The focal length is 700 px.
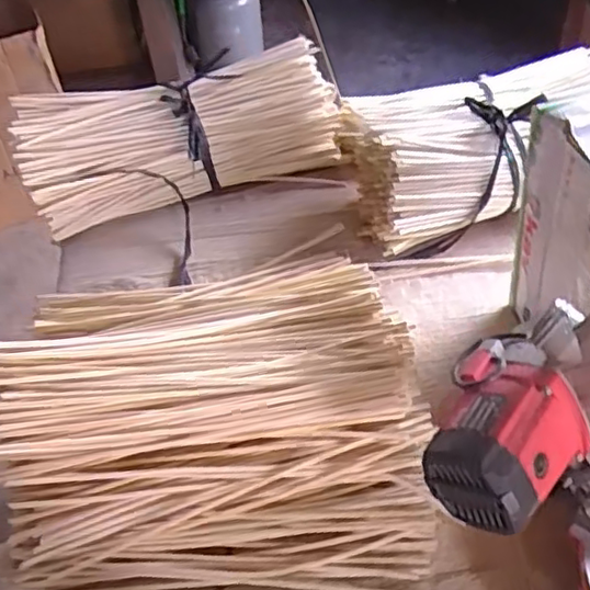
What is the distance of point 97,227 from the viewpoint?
120.9 centimetres

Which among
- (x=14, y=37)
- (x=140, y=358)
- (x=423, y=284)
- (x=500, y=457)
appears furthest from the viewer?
(x=14, y=37)

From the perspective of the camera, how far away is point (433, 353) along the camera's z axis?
97.9cm

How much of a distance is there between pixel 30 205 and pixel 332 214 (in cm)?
136.4

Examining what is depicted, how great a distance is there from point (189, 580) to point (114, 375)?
9.71 inches

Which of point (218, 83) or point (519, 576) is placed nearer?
point (519, 576)

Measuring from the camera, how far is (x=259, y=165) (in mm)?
1196

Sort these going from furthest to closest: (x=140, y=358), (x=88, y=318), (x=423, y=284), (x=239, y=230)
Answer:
(x=239, y=230) → (x=423, y=284) → (x=88, y=318) → (x=140, y=358)

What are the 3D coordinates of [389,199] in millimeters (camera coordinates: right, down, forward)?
(141, -143, 1036)

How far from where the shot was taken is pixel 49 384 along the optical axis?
32.29 inches

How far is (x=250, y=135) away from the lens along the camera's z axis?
3.775ft

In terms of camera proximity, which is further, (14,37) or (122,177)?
(14,37)

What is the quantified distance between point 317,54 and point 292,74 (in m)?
0.107

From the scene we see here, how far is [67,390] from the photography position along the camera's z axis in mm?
814

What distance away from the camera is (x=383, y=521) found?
779mm

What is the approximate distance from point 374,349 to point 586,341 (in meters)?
0.306

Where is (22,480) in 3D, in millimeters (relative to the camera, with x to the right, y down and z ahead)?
(-301, 205, 774)

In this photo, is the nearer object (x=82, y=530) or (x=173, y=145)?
(x=82, y=530)

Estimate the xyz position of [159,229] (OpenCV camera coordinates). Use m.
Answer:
(-0.241, -0.117, 1.241)

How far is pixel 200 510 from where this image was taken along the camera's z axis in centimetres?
78.4

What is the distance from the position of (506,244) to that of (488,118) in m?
0.197

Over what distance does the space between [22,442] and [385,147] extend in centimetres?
64.9

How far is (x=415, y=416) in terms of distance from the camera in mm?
805
